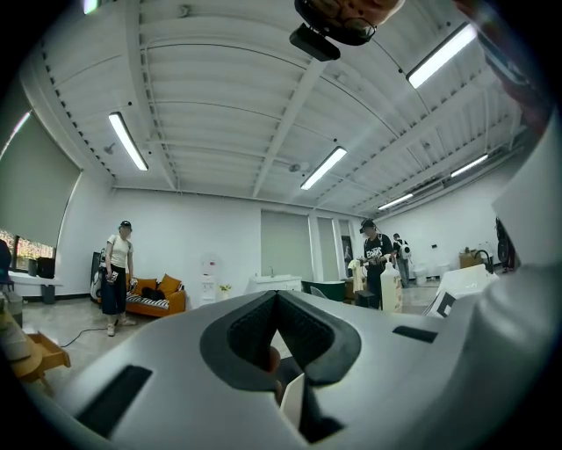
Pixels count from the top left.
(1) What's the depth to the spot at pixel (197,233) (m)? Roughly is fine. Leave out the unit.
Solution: 2.6
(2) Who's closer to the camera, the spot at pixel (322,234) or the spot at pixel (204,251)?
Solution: spot at pixel (204,251)
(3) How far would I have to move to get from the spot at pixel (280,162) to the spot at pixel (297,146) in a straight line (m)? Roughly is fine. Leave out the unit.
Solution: 0.5
